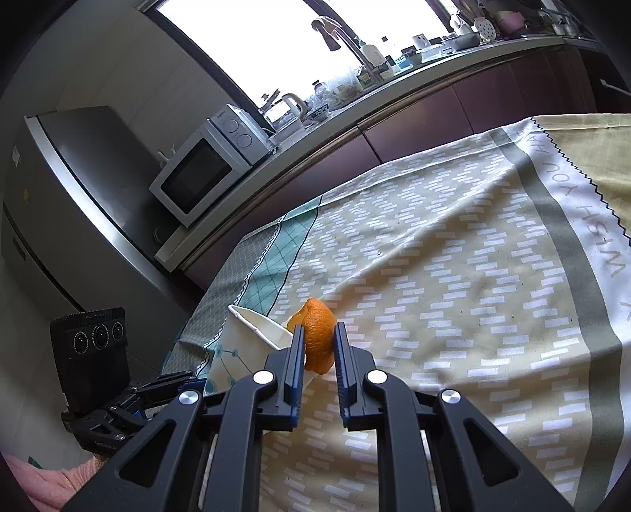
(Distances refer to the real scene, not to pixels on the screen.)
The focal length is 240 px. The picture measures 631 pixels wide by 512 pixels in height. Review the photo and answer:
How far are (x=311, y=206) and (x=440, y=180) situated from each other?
20.8 centimetres

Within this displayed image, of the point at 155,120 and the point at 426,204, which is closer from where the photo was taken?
the point at 426,204

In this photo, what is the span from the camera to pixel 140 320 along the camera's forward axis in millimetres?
720

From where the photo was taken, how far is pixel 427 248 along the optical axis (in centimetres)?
17.2

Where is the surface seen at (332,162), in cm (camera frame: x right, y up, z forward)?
(3.9, 29.0, 58.6)

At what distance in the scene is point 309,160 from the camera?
0.58m

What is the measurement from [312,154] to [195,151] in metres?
0.44

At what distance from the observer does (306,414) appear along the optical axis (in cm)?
14.4

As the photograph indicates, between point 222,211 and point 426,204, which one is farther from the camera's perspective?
point 222,211

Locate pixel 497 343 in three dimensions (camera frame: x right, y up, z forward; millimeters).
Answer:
(96, -37, 99)

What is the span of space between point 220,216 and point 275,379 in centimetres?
65.2

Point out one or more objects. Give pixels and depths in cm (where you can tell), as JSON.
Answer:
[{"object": "table", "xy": [473, 275], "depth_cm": 13.5}, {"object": "fridge", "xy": [71, 188]}, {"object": "microwave", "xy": [209, 166], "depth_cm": 72.2}, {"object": "orange peel", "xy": [315, 339], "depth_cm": 11.6}]

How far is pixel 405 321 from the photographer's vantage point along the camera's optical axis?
0.490 feet

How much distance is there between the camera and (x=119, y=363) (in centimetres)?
15.8

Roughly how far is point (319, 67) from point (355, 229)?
1.19 metres

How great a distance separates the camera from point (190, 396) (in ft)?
0.21

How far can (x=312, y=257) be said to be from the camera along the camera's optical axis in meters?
0.28

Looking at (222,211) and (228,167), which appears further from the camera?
(228,167)
